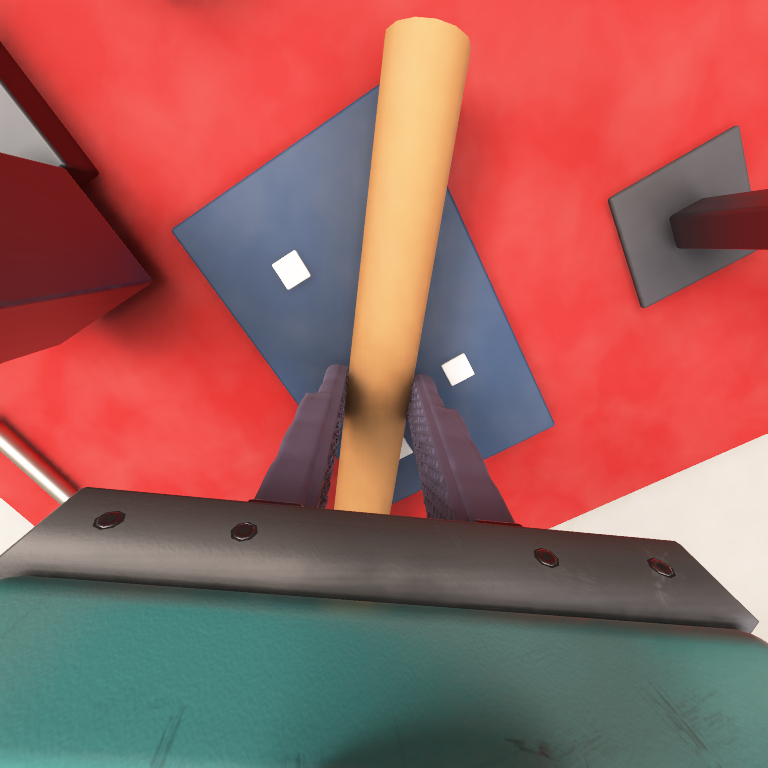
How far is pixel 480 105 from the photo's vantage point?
0.608ft

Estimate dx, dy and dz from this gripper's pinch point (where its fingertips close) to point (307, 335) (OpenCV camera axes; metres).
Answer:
(-0.043, -0.032, 0.009)

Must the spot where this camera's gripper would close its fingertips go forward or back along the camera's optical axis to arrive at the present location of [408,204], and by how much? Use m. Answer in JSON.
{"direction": "back", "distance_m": 0.053}

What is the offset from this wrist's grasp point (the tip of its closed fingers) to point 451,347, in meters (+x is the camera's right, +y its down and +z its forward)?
(0.044, -0.025, 0.014)

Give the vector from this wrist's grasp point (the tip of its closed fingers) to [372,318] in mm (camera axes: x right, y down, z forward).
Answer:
(-2, -34, -34)

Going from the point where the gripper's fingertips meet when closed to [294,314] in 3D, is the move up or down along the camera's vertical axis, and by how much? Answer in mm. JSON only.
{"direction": "up", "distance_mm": 44}

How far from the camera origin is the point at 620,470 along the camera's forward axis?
0.876 ft

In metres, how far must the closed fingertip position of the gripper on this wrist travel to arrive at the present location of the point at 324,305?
0.058

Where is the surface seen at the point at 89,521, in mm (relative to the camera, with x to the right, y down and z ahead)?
(-53, 25, 65)

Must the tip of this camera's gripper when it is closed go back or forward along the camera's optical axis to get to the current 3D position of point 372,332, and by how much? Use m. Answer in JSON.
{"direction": "back", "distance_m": 0.032}

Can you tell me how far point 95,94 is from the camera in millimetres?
180

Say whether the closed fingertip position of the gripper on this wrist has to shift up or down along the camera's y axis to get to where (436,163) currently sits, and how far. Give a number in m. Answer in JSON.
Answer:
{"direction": "up", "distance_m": 0.095}

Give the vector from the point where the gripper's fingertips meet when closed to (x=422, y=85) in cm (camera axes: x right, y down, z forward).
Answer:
(1.8, -11.8, -6.8)

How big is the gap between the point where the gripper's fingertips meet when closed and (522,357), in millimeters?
93

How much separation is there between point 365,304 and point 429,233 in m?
0.043

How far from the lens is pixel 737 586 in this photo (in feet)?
1.071

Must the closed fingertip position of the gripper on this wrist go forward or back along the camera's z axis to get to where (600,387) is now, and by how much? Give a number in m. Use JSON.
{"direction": "forward", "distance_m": 0.035}

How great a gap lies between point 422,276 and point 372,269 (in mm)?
24

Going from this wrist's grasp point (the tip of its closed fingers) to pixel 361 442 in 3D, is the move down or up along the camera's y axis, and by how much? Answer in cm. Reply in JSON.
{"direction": "down", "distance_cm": 2.9}

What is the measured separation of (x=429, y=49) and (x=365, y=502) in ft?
0.684
